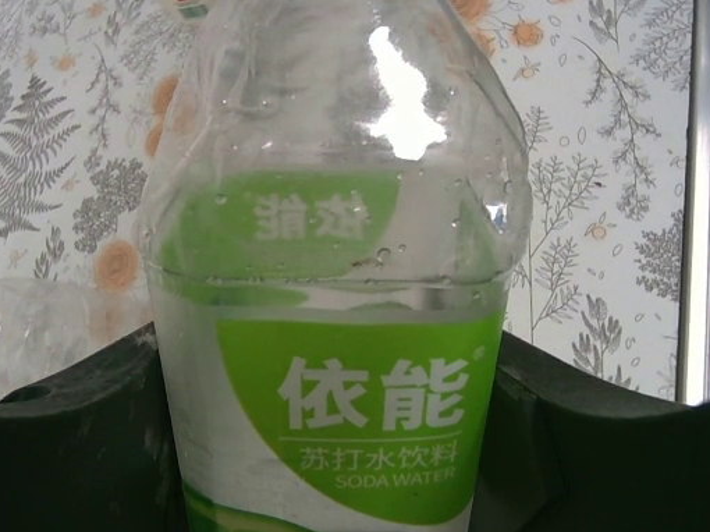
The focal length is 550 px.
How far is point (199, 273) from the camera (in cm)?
7.2
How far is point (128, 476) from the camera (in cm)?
7.5
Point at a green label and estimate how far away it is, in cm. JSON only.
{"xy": [371, 410], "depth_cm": 7.5}
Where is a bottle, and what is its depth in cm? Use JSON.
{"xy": [336, 212], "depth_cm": 6.8}
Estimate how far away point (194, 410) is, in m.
0.081
